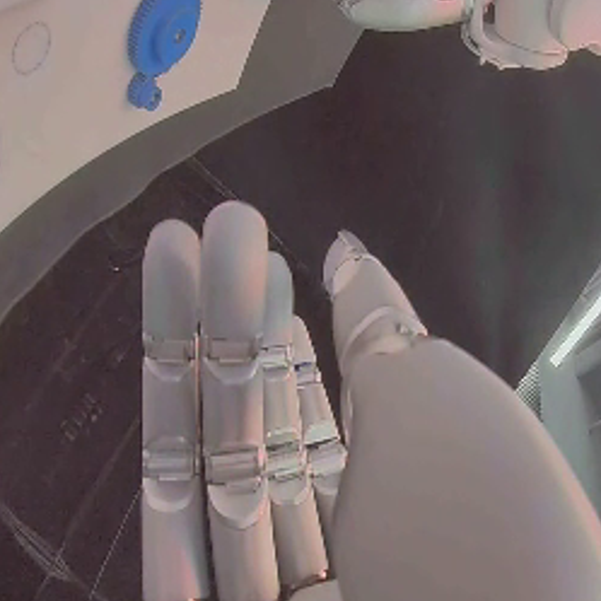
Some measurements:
Question: Find the depth of the surface at column 496, row 293. (in centimeters) Tell me briefly.
Answer: I'd say 108.8 cm.

Question: Which is the more faraway one, the surface at column 184, row 95 or the surface at column 575, row 201? Tell me briefly.
Answer: Probably the surface at column 575, row 201.

Question: So how much further back is the surface at column 474, row 273 than the surface at column 129, row 293, then in centimeters? Tell me briefly.
Answer: Roughly 29.1 cm farther from the camera.

Question: depth of the surface at column 281, row 136
(in centimeters) Tell me briefly.
Answer: Looks like 97.0 cm.

Question: Tell me how far into the scene the surface at column 377, row 189 sits, measured from the camera. (in centimeters) Tell me briefly.
Answer: It's about 101.0 cm away.

